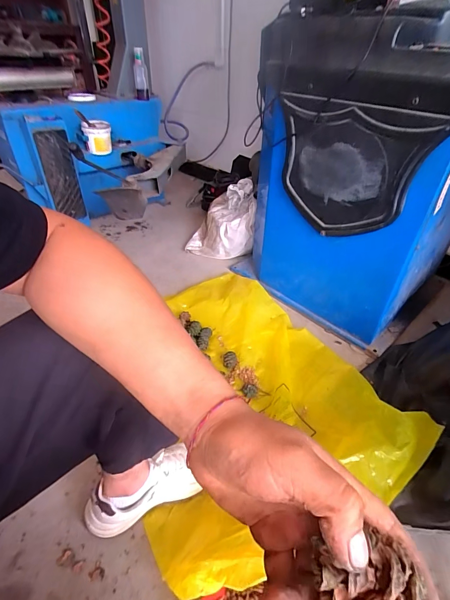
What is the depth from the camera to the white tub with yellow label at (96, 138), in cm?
140.6
